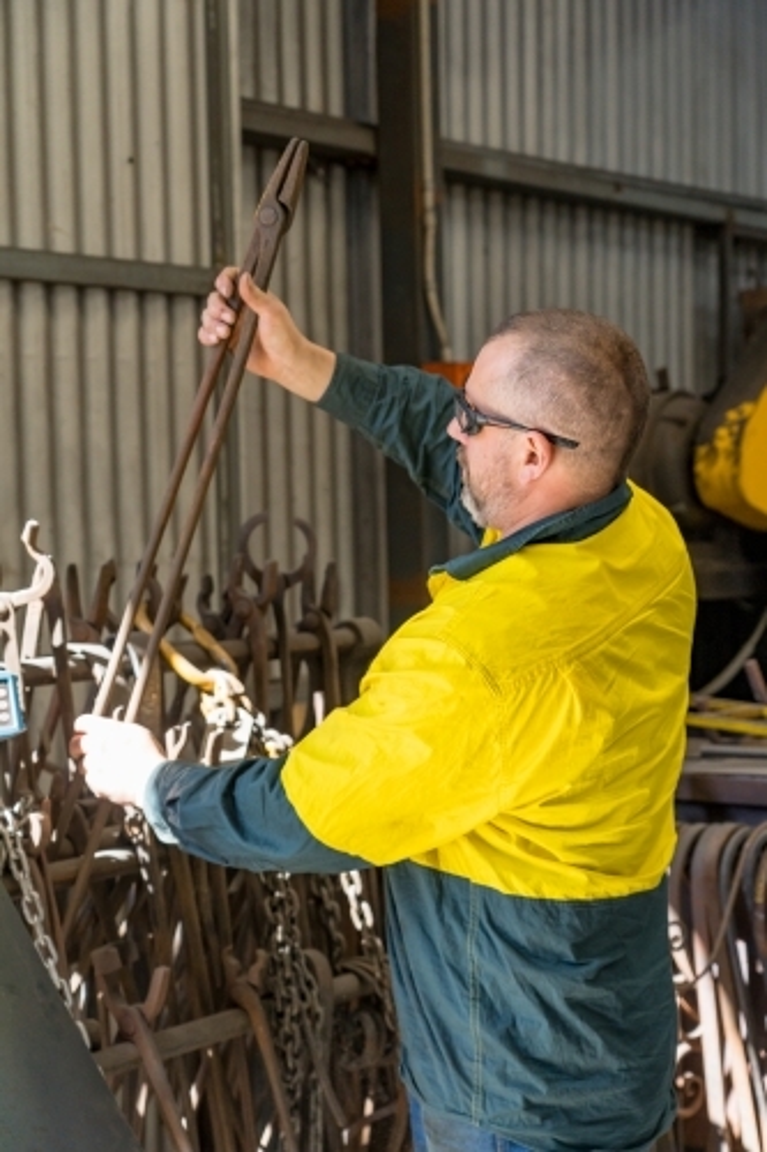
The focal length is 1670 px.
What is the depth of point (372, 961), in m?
2.633
